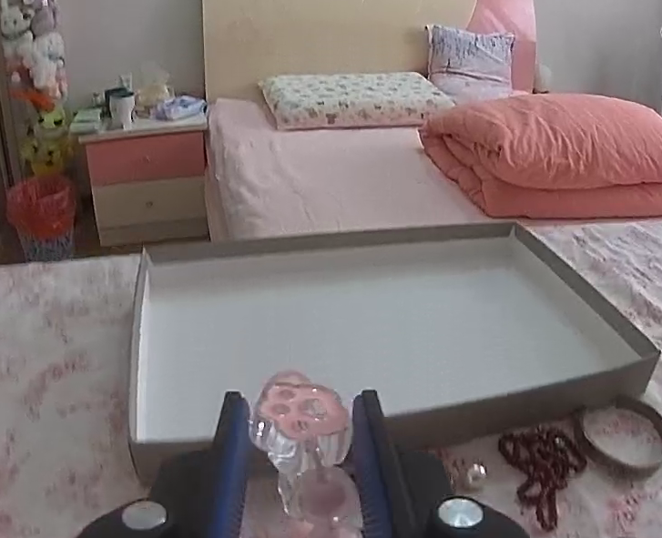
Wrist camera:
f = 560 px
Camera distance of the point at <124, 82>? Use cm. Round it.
205 cm.
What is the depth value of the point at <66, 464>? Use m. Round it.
0.27 m.
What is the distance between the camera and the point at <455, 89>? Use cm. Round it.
212 cm.
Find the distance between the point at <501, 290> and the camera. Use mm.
441 mm.
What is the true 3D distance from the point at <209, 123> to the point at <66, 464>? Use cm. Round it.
180 cm.
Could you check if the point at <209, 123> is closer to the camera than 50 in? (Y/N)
N.
